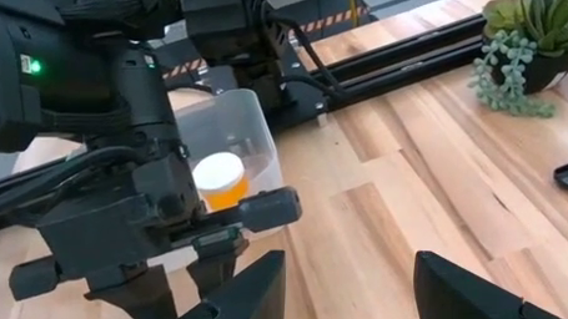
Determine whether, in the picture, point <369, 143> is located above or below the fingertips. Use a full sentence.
In the picture, point <369, 143> is above the fingertips.

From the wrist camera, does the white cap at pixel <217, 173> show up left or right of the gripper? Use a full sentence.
Relative to the gripper, the white cap at pixel <217, 173> is on the left.

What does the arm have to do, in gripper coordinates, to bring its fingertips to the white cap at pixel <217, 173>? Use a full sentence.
It's 9.6 cm to the left, 4.8 cm down and 23.6 cm forward in the gripper's frame.

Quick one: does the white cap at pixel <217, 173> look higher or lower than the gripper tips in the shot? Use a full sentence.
In the shot, the white cap at pixel <217, 173> appears higher than the gripper tips.

